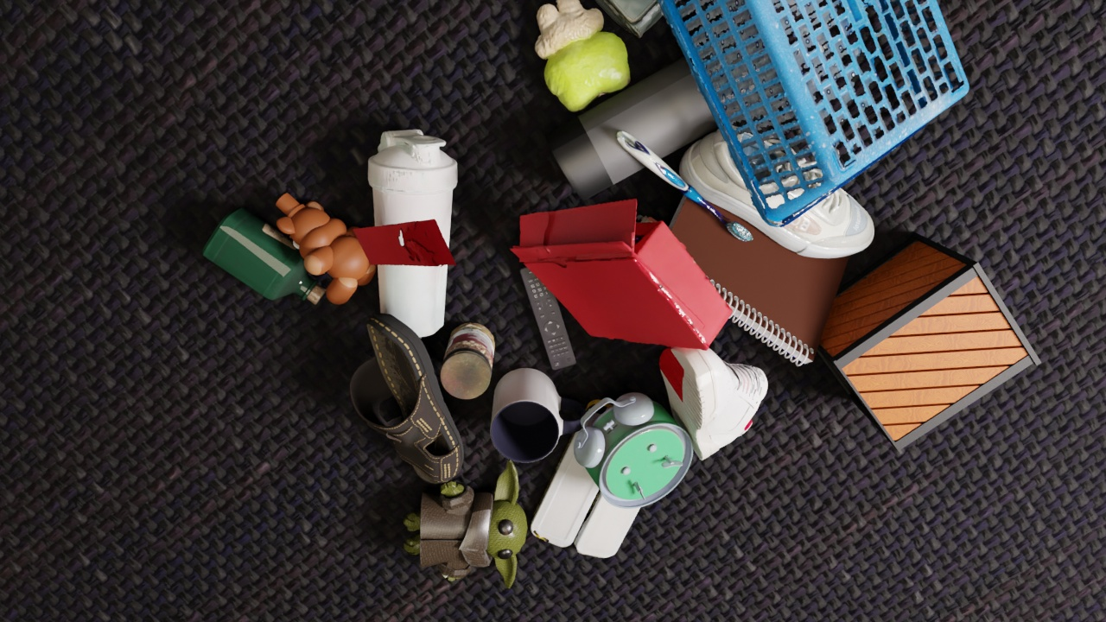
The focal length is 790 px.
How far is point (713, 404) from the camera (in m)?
0.847
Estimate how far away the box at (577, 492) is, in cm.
101.5
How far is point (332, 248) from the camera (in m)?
0.849
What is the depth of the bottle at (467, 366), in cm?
91.2
